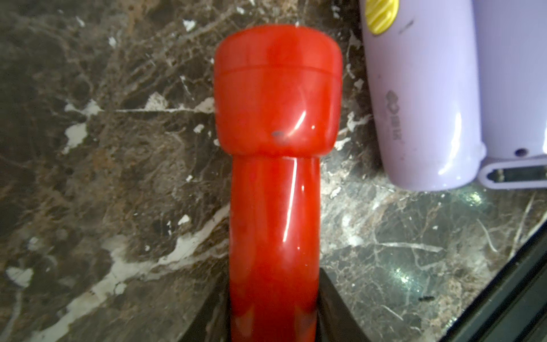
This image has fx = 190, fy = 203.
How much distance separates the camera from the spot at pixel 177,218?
3.6 inches
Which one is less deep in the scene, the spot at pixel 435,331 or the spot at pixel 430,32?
the spot at pixel 430,32
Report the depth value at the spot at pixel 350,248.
4.3 inches
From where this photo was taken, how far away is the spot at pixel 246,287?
2.6 inches
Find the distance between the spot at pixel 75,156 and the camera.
3.3 inches
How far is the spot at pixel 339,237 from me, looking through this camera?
4.2 inches
